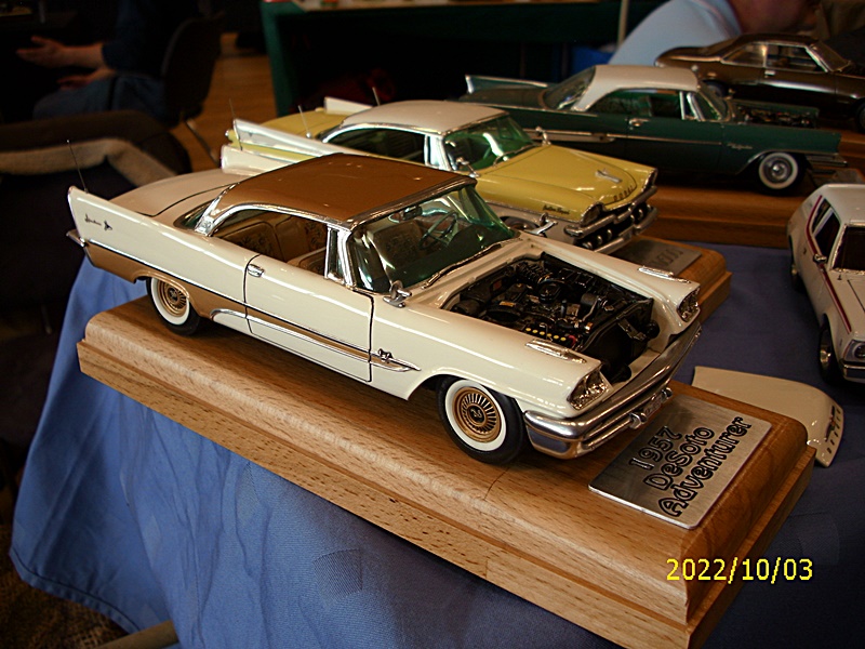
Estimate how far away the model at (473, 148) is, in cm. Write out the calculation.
Endpoints: (232, 123), (652, 222)
True size: about 19.6 cm
Size in the image = sqrt((652 - 232)^2 + (222 - 123)^2) = 432 px
Focal length: about 930 px
Depth = focal length * true size / size in the image = 930 * 19.6 / 432 = 42.2 cm
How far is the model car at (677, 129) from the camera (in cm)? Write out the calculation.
Endpoints: (465, 76), (838, 179)
True size: about 20.7 cm
Size in the image = sqrt((838 - 465)^2 + (179 - 76)^2) = 387 px
Depth = focal length * true size / size in the image = 930 * 20.7 / 387 = 49.7 cm
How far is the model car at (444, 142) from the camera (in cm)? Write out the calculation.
Endpoints: (235, 120), (642, 231)
True size: about 19.2 cm
Size in the image = sqrt((642 - 235)^2 + (231 - 120)^2) = 422 px
Depth = focal length * true size / size in the image = 930 * 19.2 / 422 = 42.3 cm
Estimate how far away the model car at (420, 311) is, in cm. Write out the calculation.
Endpoints: (69, 188), (641, 425)
True size: about 20.7 cm
Size in the image = sqrt((641 - 69)^2 + (425 - 188)^2) = 619 px
Depth = focal length * true size / size in the image = 930 * 20.7 / 619 = 31.1 cm
